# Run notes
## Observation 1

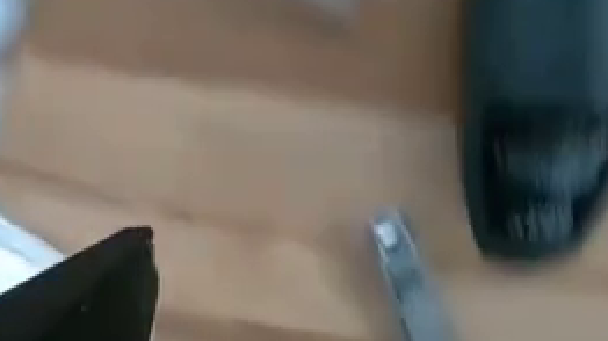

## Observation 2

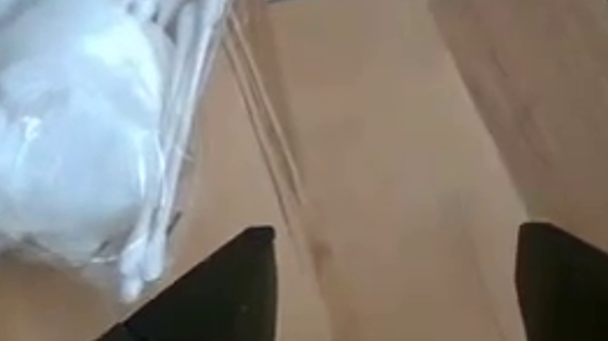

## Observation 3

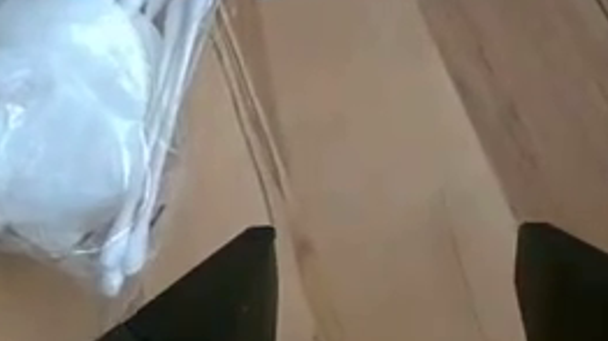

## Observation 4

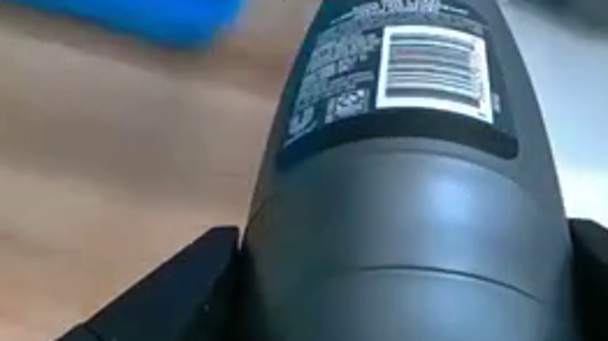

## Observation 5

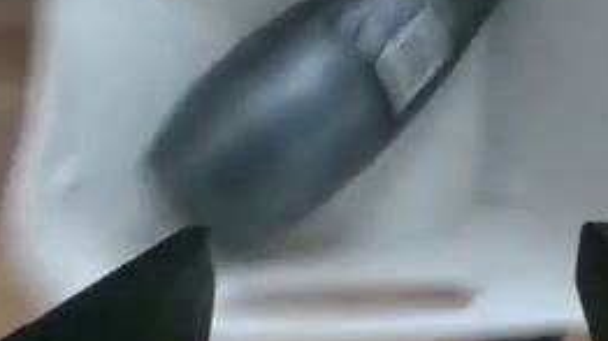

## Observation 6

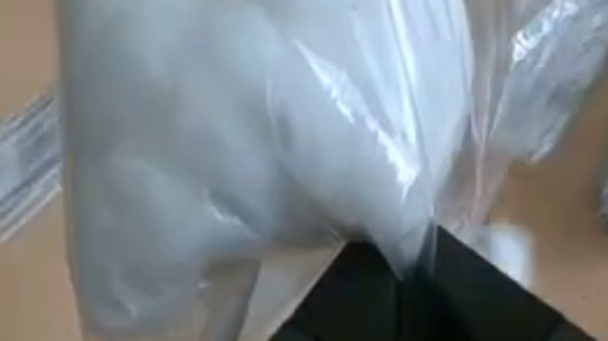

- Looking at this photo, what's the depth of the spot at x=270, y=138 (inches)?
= 4.1
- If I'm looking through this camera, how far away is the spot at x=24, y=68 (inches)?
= 8.4
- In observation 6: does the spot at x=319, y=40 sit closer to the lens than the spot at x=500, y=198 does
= yes
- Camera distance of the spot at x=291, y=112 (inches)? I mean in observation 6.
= 4.1
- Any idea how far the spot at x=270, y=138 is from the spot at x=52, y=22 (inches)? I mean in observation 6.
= 5.4
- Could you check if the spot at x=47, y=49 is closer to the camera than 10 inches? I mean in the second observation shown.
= yes
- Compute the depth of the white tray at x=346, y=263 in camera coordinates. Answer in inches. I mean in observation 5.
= 8.5
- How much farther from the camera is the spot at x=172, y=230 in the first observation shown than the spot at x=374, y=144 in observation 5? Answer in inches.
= 1.9
